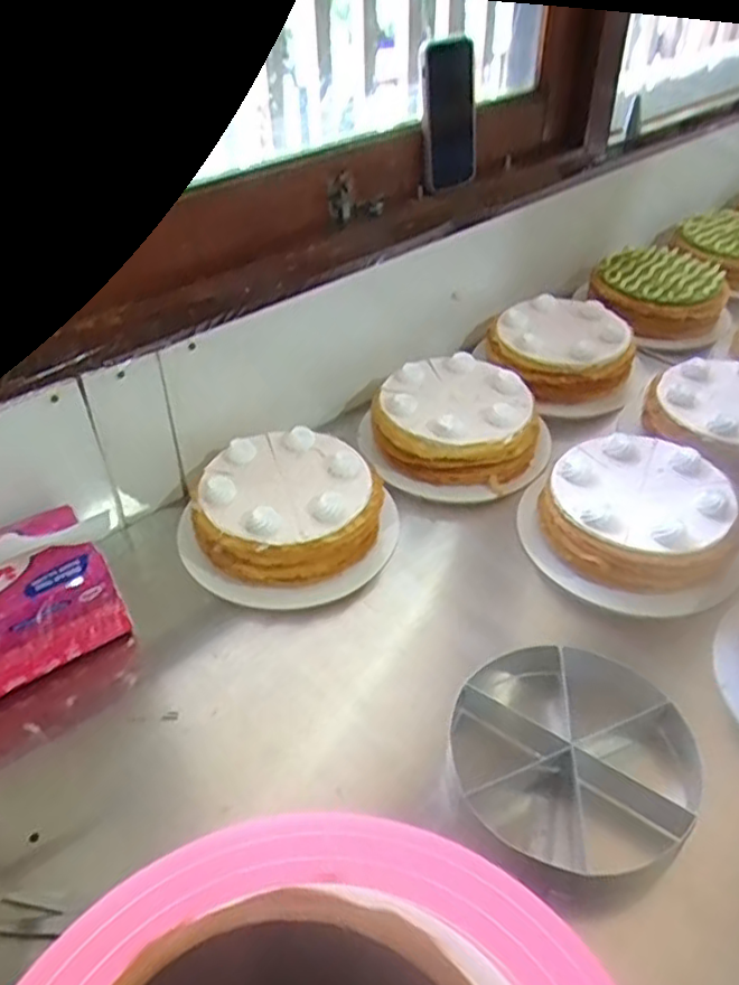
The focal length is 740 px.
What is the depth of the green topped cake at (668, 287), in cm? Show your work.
Edge pixels: (588, 292), (729, 292)
True size across the view: about 19.7 cm
Apparent size = 729 - 588 = 141 px
Distance from the camera = focal length * true size / apparent size = 740 * 19.7 / 141 = 103.4 cm
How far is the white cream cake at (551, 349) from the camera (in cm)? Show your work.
Edge pixels: (485, 349), (636, 349)
True size across the view: about 18.6 cm
Apparent size = 636 - 485 = 151 px
Distance from the camera = focal length * true size / apparent size = 740 * 18.6 / 151 = 91.2 cm
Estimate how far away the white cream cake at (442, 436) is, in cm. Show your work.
Edge pixels: (357, 436), (550, 436)
True size across the view: about 21.2 cm
Apparent size = 550 - 357 = 193 px
Distance from the camera = focal length * true size / apparent size = 740 * 21.2 / 193 = 81.3 cm
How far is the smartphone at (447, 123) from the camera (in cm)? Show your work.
Edge pixels: (445, 37), (450, 188)
True size across the view: about 16.3 cm
Apparent size = sqrt((450 - 445)^2 + (188 - 37)^2) = 151 px
Distance from the camera = focal length * true size / apparent size = 740 * 16.3 / 151 = 79.9 cm
